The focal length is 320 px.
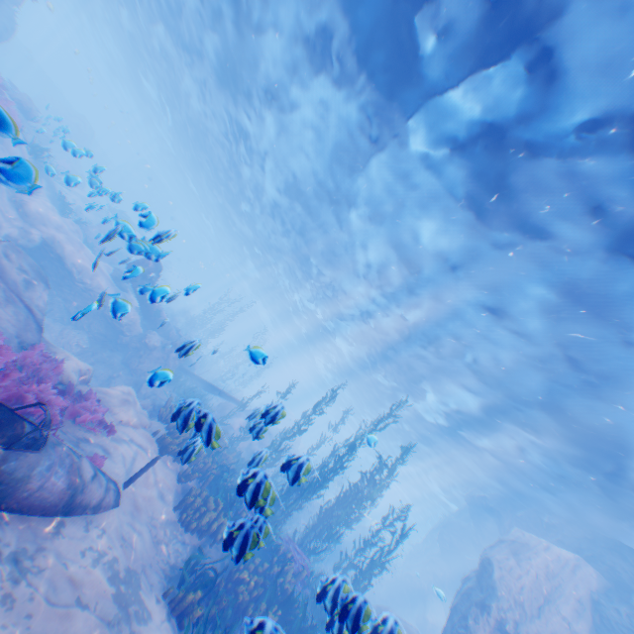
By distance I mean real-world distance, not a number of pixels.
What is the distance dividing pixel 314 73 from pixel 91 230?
60.4 ft

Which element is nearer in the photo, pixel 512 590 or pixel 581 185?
pixel 581 185

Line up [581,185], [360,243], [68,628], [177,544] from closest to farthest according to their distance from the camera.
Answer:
1. [68,628]
2. [581,185]
3. [177,544]
4. [360,243]

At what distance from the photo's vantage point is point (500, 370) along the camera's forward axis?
14094mm

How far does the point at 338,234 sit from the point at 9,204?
1581 centimetres

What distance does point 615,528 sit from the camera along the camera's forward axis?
553 inches

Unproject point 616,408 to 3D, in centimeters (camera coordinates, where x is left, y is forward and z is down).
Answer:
(-987, 1044, 302)

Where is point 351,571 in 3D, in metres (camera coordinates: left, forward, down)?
(-2.69, 24.91, 19.96)

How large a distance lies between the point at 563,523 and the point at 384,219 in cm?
1826

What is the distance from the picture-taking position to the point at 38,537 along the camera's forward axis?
4941mm

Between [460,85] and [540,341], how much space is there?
28.5ft

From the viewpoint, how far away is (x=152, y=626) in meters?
5.86

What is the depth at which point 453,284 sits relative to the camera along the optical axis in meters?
13.3

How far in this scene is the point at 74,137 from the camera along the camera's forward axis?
3278 centimetres

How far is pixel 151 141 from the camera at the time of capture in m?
50.9

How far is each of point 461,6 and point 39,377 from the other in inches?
498

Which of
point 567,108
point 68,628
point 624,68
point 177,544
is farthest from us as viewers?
point 177,544

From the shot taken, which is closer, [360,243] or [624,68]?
[624,68]

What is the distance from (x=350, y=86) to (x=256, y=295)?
153ft

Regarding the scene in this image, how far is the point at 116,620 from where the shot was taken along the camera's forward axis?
5.21 meters

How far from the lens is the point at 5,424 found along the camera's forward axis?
4.75 meters

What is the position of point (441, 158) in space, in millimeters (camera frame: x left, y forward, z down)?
(-4020, 10250, -5141)

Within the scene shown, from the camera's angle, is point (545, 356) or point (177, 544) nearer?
point (177, 544)
